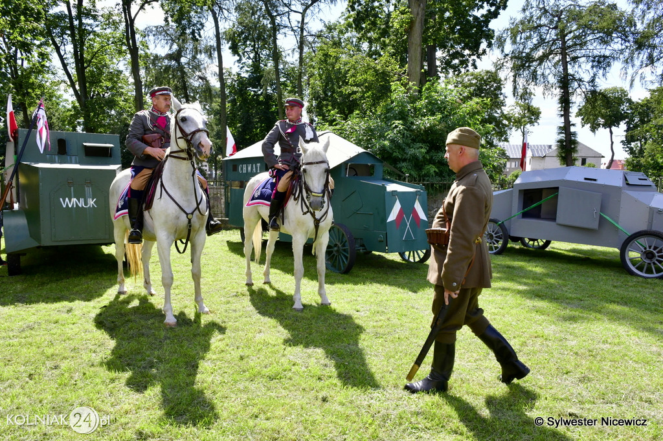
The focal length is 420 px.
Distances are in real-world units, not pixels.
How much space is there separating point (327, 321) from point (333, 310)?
0.47 metres

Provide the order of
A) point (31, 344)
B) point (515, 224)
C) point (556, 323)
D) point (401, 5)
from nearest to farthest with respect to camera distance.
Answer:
point (31, 344) → point (556, 323) → point (515, 224) → point (401, 5)

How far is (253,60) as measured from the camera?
1192 inches

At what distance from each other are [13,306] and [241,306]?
2.94 metres

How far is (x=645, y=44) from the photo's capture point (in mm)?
17812

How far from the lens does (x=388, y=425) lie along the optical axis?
3076 millimetres

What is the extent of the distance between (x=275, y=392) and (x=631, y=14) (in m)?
22.6

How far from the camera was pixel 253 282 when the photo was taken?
7219 mm

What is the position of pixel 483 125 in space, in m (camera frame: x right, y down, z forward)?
(5.83, -3.64, 16.19)

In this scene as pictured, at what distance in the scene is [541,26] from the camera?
20.2 metres

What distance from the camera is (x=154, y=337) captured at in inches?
183

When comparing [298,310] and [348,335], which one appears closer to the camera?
[348,335]

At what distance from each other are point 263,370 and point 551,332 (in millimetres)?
3421

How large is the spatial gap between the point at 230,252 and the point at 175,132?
5671mm

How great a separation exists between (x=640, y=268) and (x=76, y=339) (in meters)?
9.89

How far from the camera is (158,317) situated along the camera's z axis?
209 inches

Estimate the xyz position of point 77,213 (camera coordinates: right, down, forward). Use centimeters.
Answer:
(-423, -12, 702)

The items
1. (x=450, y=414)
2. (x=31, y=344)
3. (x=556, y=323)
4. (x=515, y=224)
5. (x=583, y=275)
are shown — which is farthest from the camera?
(x=515, y=224)

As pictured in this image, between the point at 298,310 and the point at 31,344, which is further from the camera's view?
the point at 298,310

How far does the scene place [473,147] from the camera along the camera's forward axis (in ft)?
10.6

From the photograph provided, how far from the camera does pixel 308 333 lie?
4.88 metres

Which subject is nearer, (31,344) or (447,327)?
(447,327)

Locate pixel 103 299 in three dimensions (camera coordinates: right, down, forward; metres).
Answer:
(-3.27, 1.13, 6.06)
